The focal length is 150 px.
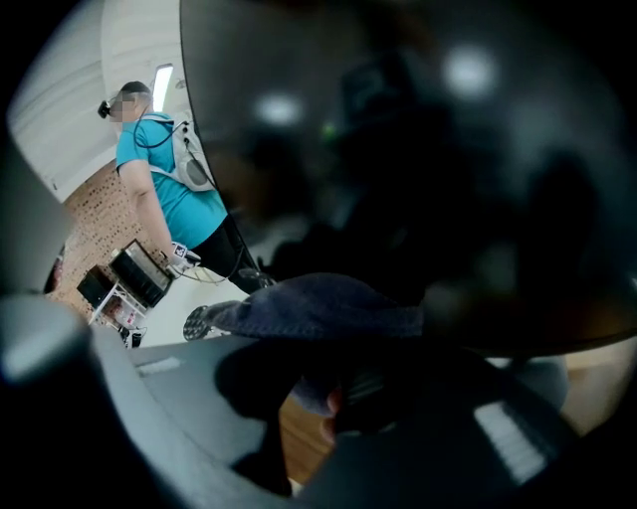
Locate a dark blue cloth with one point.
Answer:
(318,309)

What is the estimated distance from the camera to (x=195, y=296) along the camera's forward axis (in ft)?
5.42
